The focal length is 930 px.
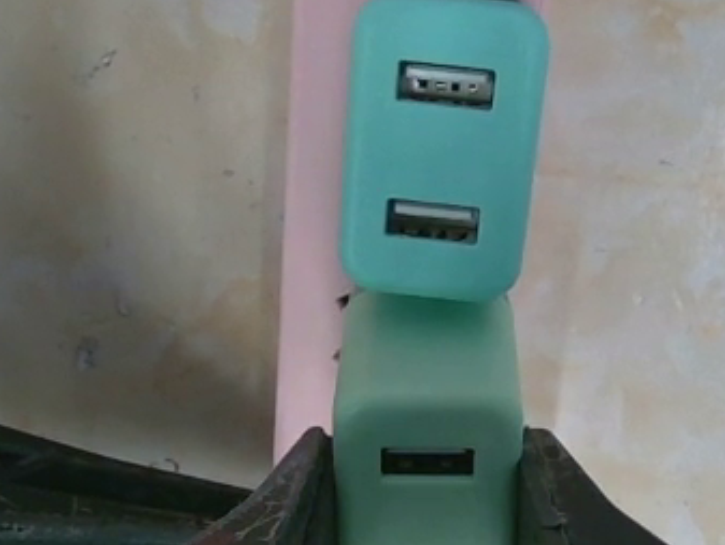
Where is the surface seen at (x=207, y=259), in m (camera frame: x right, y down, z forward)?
(-0.033, -0.003, 0.208)

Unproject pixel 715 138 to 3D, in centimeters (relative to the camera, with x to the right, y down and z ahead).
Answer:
(7.3, -2.8, 18.6)

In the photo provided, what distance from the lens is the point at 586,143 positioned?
0.624ft

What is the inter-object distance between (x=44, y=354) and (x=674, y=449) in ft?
0.48

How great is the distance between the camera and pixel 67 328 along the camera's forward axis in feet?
0.71

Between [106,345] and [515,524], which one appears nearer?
[515,524]

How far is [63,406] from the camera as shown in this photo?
22.3cm

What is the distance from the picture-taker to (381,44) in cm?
12.1

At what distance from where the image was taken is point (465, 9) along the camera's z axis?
0.12 meters

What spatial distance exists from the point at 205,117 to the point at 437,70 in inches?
3.52

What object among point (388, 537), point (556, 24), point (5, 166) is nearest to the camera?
point (388, 537)

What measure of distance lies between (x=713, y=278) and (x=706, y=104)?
3.7 cm

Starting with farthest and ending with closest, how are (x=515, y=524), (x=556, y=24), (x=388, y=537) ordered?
(x=556, y=24)
(x=515, y=524)
(x=388, y=537)

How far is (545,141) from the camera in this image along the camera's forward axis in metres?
0.19

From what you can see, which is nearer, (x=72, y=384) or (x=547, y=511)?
(x=547, y=511)

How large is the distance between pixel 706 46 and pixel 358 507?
121 mm

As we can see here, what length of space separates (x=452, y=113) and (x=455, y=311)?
0.098 feet

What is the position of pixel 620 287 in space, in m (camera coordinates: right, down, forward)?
(0.056, 0.003, 0.197)

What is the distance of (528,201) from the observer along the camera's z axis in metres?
0.12

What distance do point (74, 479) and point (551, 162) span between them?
113mm

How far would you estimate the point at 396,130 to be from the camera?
0.12m

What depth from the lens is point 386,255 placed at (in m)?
0.13
